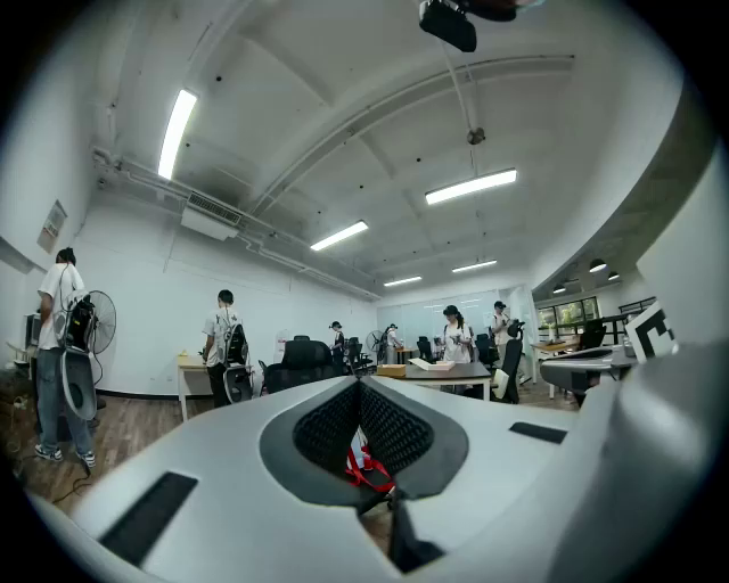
(1) Which is at a greater distance from the camera, the spot at x=504, y=400 or the spot at x=510, y=329?
Solution: spot at x=510, y=329
(2) How far from the camera would you say the spot at x=401, y=369 is? Answer in m.
Solution: 1.68
(3) What is the depth value of the spot at x=478, y=338? Answer in m.
Solution: 4.30
(4) Range to the spot at x=390, y=259? Answer in m.
Solution: 5.76
(5) The spot at x=478, y=338 from the spot at x=504, y=400, distance? Answer in m.
Solution: 3.70
(6) Tell me the distance between the camera and the spot at x=390, y=215. Answer in m.
Solution: 3.59
